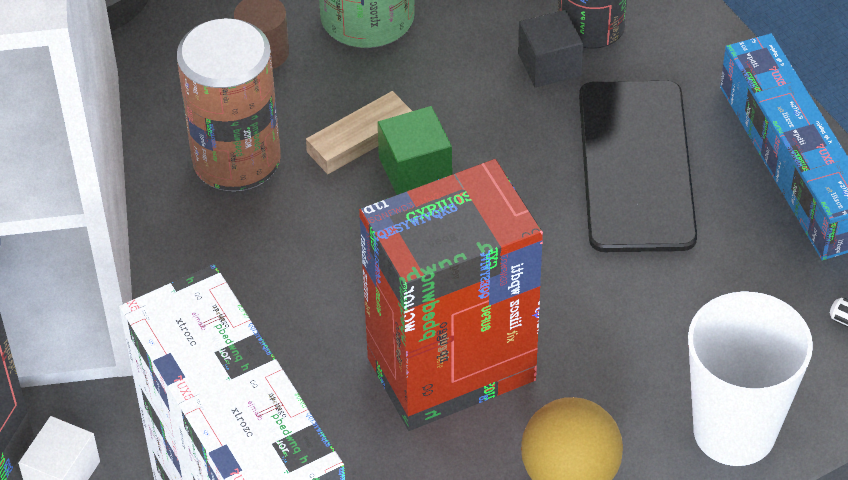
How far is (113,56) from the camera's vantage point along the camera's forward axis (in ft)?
5.542

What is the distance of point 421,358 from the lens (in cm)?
145.7

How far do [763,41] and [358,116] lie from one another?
1.010 ft

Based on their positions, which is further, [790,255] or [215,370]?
[790,255]

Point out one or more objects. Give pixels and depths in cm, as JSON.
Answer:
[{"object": "block", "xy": [414, 149], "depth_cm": 161.7}]

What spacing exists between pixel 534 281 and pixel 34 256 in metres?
0.381

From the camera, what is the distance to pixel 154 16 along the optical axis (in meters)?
1.762

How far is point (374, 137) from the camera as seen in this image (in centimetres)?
166.5

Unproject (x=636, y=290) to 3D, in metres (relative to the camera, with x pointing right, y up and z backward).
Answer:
(0.151, -0.036, -1.589)

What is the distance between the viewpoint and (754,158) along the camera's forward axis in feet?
5.456

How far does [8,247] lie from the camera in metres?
1.604

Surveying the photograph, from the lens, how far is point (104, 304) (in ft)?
4.862

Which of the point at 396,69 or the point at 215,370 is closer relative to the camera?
the point at 215,370

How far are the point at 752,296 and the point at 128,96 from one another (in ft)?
1.735

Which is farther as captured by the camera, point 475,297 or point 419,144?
point 419,144

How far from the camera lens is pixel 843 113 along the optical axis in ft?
8.804

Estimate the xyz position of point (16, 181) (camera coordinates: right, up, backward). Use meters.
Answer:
(-0.260, 0.037, -1.425)

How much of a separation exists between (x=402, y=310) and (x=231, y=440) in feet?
0.636
